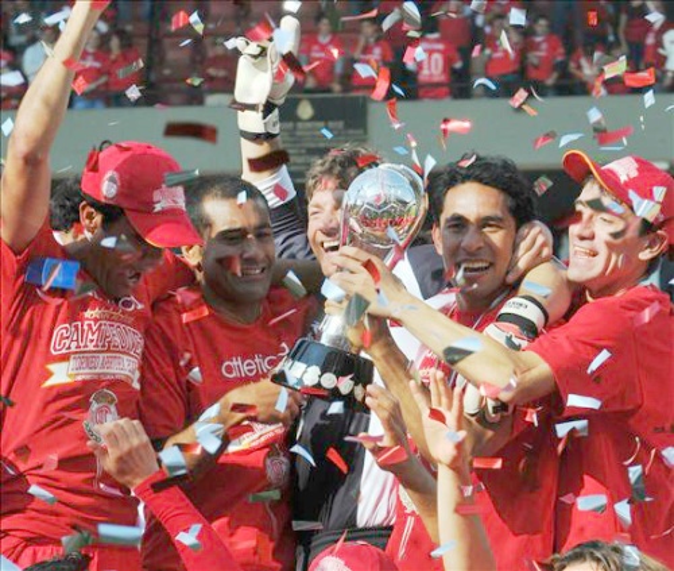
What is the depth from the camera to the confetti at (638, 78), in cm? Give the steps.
Opposite edges: (623, 81), (656, 76)
Physical size across the line of sight ≈ 11.6 cm
Size in the image = sqrt((656 - 623)^2 + (81 - 76)^2) = 33 px
Focal length ≈ 2820 px
Depth = focal length * physical size / size in the image = 2820 * 11.6 / 33 = 991.3 cm
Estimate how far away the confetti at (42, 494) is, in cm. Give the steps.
Opposite edges: (28, 487), (56, 501)
Physical size across the line of sight ≈ 7.7 cm
Size in the image = sqrt((56 - 28)^2 + (501 - 487)^2) = 31 px
Depth = focal length * physical size / size in the image = 2820 * 7.7 / 31 = 700.5 cm
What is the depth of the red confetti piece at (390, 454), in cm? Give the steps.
Opposite edges: (376, 458), (407, 453)
Physical size across the line of sight ≈ 7.4 cm
Size in the image = sqrt((407 - 376)^2 + (458 - 453)^2) = 31 px
Depth = focal length * physical size / size in the image = 2820 * 7.4 / 31 = 673.2 cm
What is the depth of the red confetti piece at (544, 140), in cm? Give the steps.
Opposite edges: (533, 145), (555, 133)
Physical size across the line of sight ≈ 7.6 cm
Size in the image = sqrt((555 - 533)^2 + (145 - 133)^2) = 25 px
Depth = focal length * physical size / size in the image = 2820 * 7.6 / 25 = 857.3 cm
